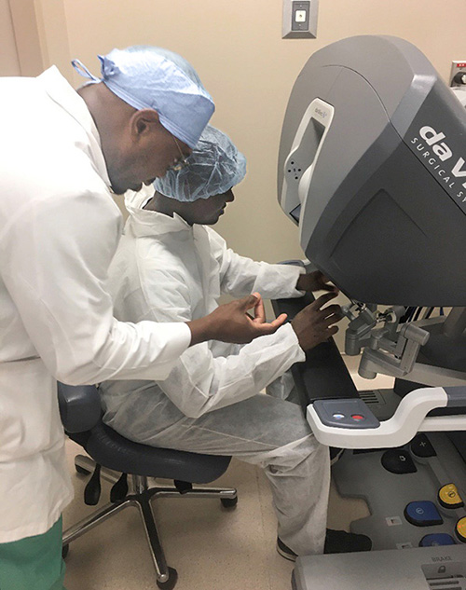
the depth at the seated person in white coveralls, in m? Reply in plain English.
Around 1.89 m.
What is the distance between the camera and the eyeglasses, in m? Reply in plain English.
1.67 m or so.
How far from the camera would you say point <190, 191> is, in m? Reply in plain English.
1.90 m, roughly.
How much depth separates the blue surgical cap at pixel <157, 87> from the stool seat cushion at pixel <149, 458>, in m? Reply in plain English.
The gap is 0.39 m.
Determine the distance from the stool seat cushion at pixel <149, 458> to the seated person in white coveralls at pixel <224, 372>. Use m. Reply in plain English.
roughly 0.31 m
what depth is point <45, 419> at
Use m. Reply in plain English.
It's 1.66 m away.
